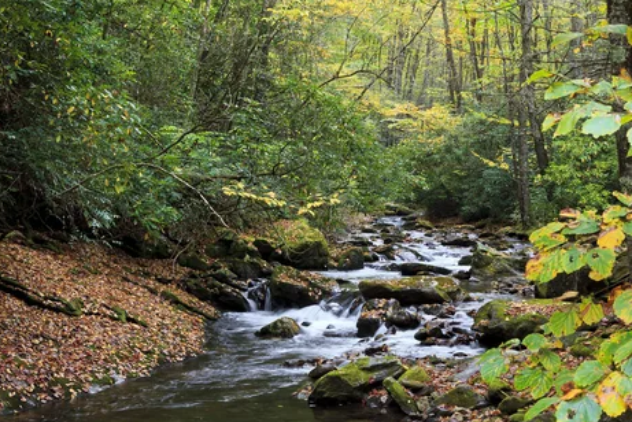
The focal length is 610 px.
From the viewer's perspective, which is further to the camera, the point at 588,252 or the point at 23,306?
the point at 23,306

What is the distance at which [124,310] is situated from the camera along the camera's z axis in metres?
11.5

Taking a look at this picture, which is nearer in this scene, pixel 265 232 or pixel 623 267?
pixel 623 267

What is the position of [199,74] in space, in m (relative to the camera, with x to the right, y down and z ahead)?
(-3.18, -3.72, 16.63)

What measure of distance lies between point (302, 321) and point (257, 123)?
15.2 ft

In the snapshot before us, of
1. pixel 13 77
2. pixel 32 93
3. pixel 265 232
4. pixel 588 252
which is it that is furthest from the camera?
pixel 265 232

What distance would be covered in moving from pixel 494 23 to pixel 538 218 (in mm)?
16631

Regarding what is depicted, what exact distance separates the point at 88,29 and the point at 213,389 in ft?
18.8

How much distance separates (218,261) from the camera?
52.2ft

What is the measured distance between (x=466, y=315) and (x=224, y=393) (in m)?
5.58

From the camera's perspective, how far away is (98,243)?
1424 centimetres

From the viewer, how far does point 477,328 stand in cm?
1085

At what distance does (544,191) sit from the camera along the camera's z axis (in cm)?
2291

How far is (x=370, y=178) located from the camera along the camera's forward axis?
18836 mm

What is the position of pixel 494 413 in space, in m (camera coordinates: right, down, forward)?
(2.11, 2.39, 7.32)

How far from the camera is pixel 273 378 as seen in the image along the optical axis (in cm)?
974

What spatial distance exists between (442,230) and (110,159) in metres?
19.8

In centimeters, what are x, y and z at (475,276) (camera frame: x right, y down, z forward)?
(431, 177, 1673)

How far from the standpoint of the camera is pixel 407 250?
20.8m

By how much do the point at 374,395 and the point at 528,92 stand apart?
242 inches

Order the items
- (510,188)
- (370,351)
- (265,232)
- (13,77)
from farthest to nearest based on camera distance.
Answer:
1. (510,188)
2. (265,232)
3. (370,351)
4. (13,77)

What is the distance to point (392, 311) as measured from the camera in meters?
12.7

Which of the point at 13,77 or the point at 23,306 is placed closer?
the point at 13,77
